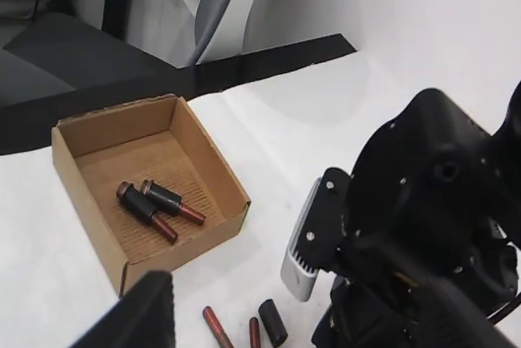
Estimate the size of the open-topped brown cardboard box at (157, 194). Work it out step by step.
Real span ≈ 16.3 cm
Opposite edges: (114, 108), (190, 260)
Span in pixels = sqrt((190 - 114)^2 + (260 - 108)^2) = 170 px
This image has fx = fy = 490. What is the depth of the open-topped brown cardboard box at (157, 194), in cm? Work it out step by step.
Distance = focal length * real span / span in pixels = 490 * 16.3 / 170 = 47.0 cm
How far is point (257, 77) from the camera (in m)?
0.66
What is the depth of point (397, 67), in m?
0.69
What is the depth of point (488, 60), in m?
0.60
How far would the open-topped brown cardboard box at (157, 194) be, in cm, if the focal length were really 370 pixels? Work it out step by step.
Distance = focal length * real span / span in pixels = 370 * 16.3 / 170 = 35.5 cm
